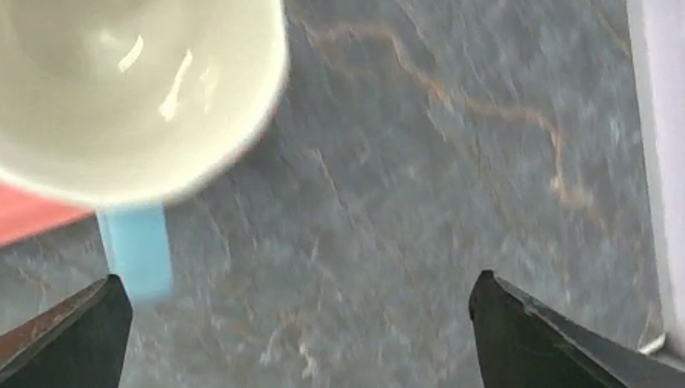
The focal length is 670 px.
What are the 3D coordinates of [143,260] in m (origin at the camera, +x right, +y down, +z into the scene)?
(-0.052, 0.018, 0.171)

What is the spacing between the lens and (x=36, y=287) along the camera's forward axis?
0.261 metres

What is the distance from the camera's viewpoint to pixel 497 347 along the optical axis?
0.129m

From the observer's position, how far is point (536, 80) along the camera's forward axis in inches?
13.47

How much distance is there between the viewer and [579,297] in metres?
0.400

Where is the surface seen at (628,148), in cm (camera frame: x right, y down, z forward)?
(16.0, -2.5, 38.4)

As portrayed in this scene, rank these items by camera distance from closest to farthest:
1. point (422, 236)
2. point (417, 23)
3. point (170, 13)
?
point (170, 13) < point (417, 23) < point (422, 236)

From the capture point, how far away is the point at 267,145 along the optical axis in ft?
0.947

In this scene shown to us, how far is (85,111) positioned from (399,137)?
142 mm

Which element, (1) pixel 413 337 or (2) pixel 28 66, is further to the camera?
(1) pixel 413 337

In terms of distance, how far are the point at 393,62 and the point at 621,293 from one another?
0.220 m

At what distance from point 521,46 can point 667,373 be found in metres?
0.263

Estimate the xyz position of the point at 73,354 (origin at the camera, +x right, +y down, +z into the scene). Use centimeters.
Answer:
(-4.5, 2.7, 10.8)

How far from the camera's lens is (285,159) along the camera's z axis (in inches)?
11.58

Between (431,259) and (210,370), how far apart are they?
0.407 feet

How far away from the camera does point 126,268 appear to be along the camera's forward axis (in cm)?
17.0

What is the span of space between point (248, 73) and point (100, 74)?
4.21 inches

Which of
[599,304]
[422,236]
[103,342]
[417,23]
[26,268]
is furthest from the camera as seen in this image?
[599,304]

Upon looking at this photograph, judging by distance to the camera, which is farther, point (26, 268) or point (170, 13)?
point (26, 268)

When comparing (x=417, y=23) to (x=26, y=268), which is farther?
(x=417, y=23)

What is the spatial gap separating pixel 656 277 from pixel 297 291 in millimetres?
244

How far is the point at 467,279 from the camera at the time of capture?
35.8 cm

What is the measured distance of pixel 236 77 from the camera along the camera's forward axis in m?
0.173
